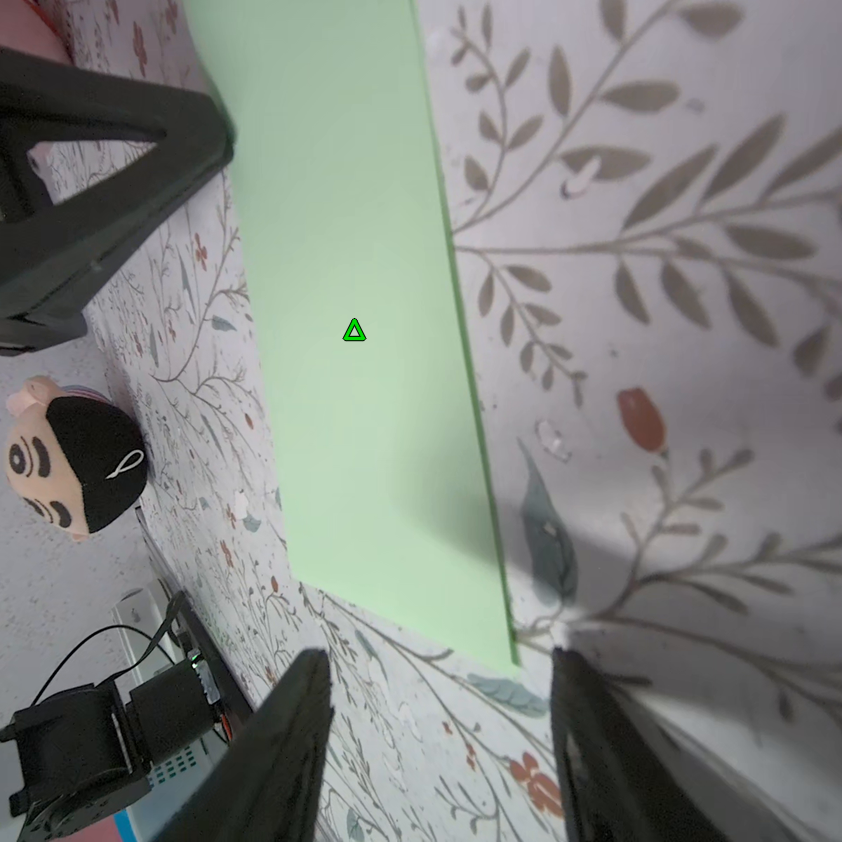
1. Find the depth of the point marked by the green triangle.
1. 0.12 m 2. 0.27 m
1
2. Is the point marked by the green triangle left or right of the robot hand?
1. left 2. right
1
